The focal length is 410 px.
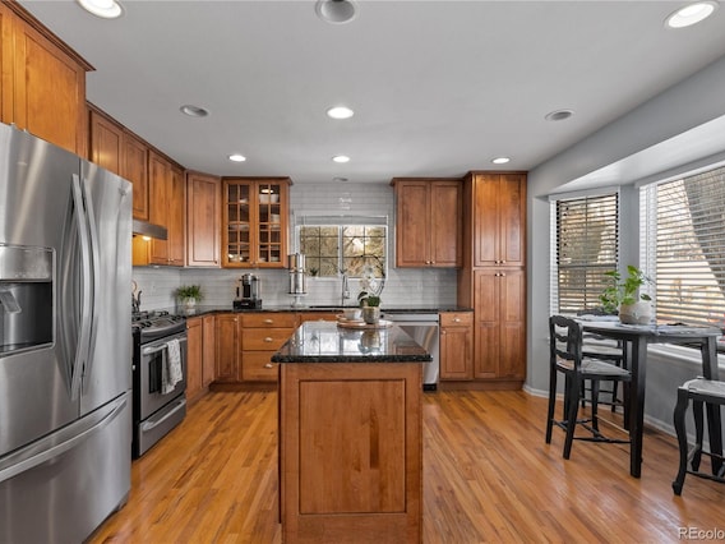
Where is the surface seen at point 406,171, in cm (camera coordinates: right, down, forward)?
(49, -113, 464)

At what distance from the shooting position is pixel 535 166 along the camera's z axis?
4420 millimetres

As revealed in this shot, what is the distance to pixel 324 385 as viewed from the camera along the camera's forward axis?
73.4 inches

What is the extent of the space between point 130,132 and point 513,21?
296 cm

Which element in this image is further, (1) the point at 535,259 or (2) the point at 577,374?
(1) the point at 535,259

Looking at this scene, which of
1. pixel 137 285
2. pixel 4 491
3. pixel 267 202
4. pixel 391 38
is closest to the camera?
pixel 4 491

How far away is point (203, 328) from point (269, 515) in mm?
2439

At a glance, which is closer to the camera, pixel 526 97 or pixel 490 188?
pixel 526 97

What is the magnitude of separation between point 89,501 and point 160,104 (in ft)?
7.84

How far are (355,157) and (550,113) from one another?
70.3 inches

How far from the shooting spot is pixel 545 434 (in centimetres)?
328

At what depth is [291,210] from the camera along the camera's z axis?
207 inches

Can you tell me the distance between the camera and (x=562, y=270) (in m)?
4.41

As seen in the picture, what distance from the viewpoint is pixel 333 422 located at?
1.87 meters

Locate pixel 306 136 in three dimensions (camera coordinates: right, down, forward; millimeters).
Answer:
(-469, -1140, 3425)

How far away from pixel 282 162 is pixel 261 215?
0.92 meters

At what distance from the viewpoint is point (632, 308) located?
117 inches

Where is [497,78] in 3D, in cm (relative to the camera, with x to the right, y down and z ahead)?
(80, -115, 246)

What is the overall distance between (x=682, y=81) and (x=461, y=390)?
3.39 m

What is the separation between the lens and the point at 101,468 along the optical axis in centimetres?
198

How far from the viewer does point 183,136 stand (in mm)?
3423

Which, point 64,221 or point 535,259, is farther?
point 535,259

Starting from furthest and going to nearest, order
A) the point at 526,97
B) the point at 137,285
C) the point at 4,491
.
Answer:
1. the point at 137,285
2. the point at 526,97
3. the point at 4,491
